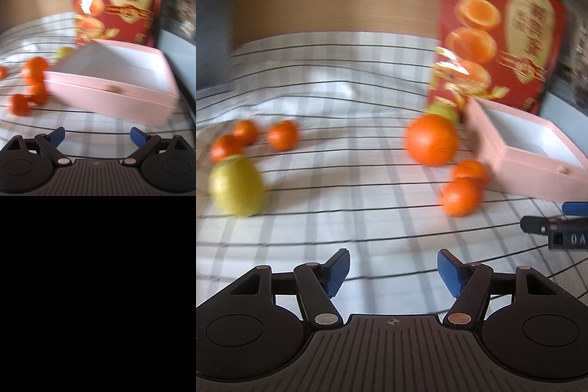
- measured depth of the pink box near x=111, y=96: 14.8 cm
- measured depth of point x=164, y=41: 25.5 cm
- measured depth of point x=106, y=157: 13.2 cm
- measured depth of point x=142, y=142: 9.3 cm
- measured depth of point x=142, y=18: 22.1 cm
- measured depth of point x=60, y=98: 18.8 cm
